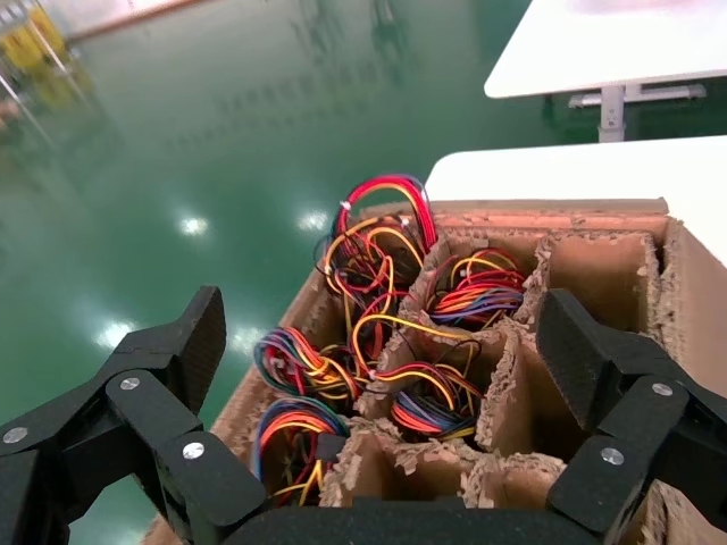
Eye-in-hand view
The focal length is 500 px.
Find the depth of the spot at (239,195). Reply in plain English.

2.654 meters from the camera.

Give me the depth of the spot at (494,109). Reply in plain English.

Maybe 2.693 meters.

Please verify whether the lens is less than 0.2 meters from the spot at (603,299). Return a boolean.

false

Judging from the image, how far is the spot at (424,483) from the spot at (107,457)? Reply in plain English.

It's about 0.259 meters.

